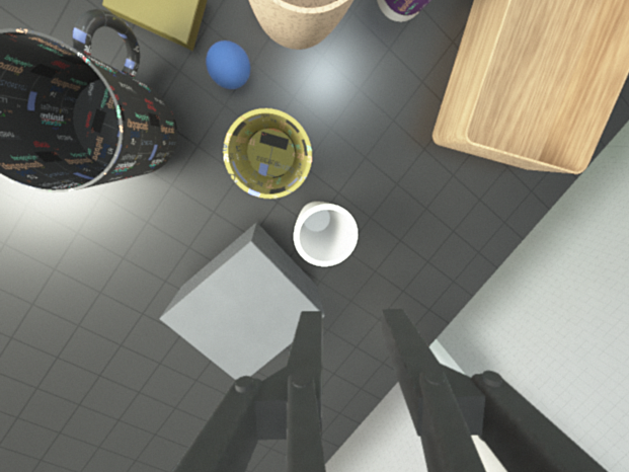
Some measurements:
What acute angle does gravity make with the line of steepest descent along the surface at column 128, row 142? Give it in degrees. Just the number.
0
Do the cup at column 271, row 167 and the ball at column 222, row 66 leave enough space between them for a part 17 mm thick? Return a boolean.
True
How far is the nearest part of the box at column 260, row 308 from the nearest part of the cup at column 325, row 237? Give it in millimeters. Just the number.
26
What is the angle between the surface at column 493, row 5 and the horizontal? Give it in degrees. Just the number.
90
